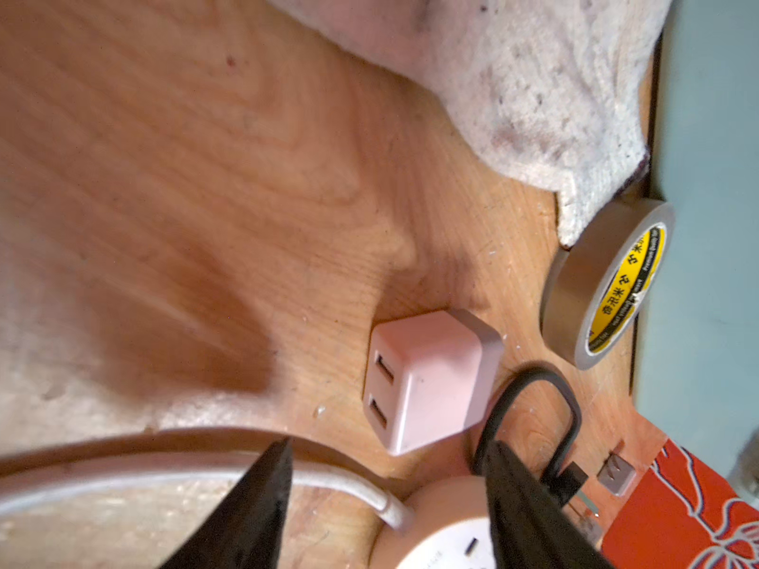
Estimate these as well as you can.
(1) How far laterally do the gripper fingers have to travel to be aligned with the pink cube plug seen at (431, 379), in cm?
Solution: It's 1.6 cm to the right.
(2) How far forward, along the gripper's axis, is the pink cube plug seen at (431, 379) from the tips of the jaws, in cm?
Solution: 1.9 cm ahead.
